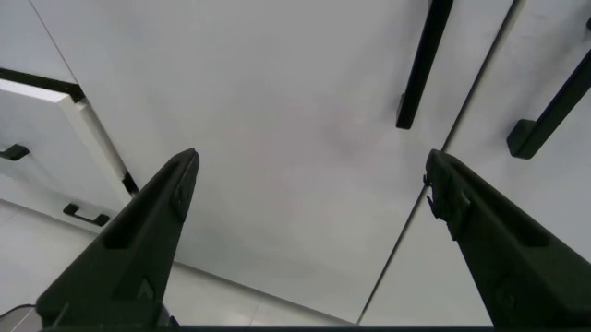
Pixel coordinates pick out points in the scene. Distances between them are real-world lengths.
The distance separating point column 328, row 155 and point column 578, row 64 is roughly 16.9 cm.
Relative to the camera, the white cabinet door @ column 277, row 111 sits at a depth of 24.6 cm.
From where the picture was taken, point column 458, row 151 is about 23.6 cm away.
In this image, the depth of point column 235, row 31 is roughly 20.7 cm.
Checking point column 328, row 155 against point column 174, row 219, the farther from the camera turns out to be point column 328, row 155.
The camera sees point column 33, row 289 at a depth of 74.2 cm.
